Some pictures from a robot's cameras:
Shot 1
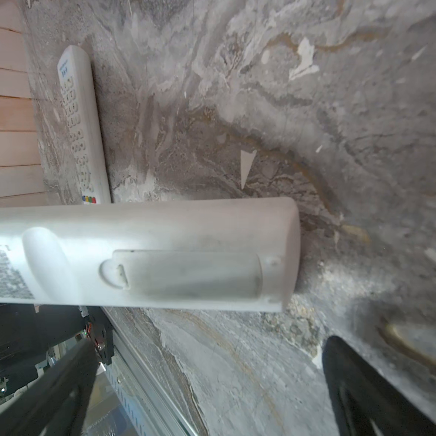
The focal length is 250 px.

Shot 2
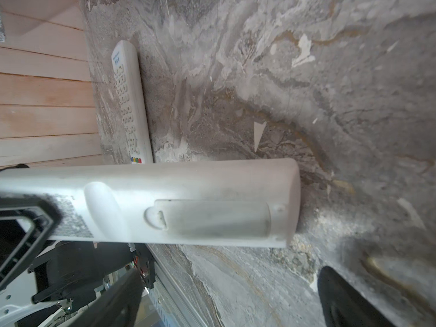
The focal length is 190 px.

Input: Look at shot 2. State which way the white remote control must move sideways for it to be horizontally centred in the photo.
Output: right
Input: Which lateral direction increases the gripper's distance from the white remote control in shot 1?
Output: right
